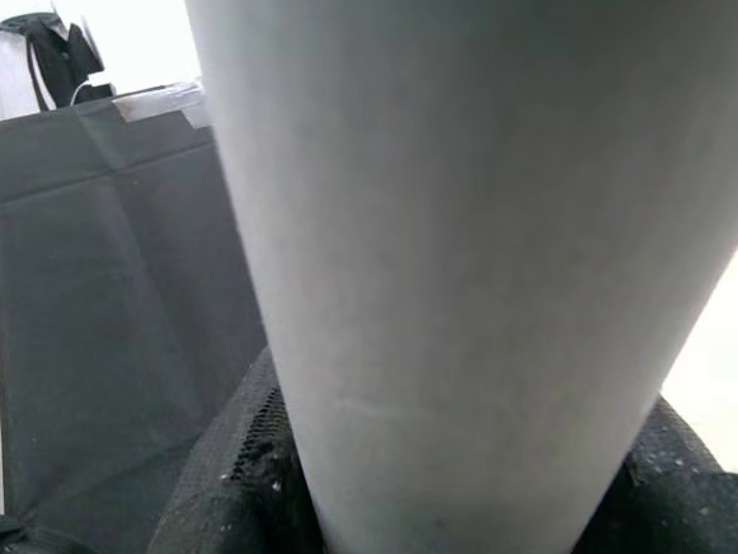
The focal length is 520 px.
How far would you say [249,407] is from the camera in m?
0.07

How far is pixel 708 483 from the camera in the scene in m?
0.06

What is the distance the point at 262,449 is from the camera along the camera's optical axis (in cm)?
6.3

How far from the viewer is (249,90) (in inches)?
1.70

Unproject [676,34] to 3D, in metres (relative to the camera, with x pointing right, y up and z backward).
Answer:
(0.021, 0.016, -0.034)

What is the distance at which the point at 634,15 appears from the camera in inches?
1.33

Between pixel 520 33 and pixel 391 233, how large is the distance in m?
0.02

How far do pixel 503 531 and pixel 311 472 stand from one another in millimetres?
22

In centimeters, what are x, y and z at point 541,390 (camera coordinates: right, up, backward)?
(1.7, -1.1, -5.1)

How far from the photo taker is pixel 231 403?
7.1 centimetres

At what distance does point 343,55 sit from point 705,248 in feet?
0.12

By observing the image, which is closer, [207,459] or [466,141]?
[466,141]

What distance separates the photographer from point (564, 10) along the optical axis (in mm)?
34

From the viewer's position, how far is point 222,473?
61 mm

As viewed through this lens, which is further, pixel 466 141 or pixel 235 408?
pixel 235 408

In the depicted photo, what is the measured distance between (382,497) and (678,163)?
43 millimetres

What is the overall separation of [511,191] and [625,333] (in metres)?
0.02

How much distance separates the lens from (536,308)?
46mm

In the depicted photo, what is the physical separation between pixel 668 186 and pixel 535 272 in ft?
0.04

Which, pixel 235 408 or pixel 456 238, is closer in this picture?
pixel 456 238

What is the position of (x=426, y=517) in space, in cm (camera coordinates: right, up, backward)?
(0.6, -2.6, -5.5)
